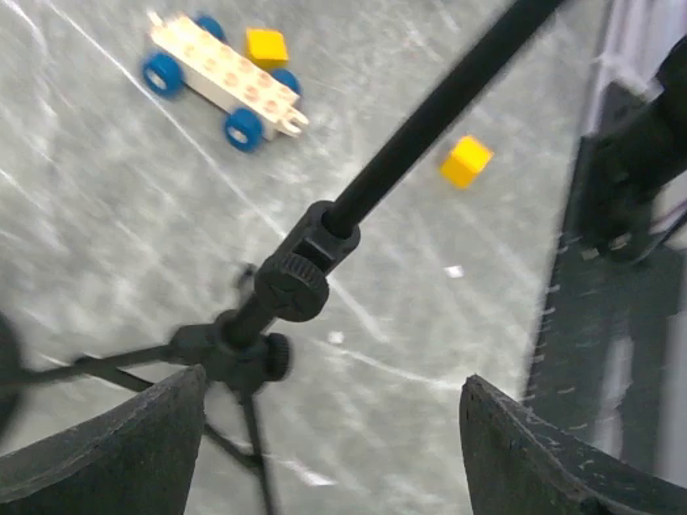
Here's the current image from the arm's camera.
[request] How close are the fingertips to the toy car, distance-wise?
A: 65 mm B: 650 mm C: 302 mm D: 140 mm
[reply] C: 302 mm
